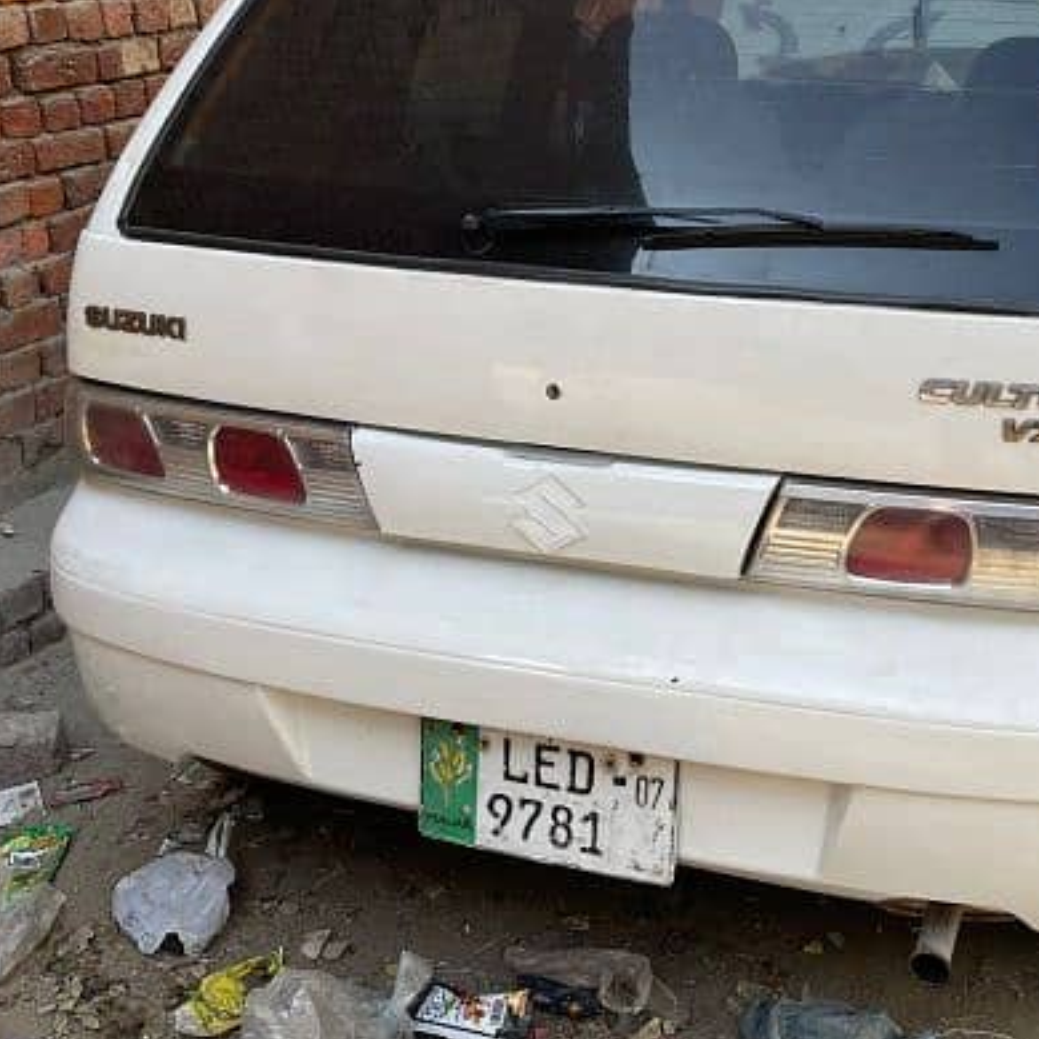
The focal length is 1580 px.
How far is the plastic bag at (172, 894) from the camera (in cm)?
265.4
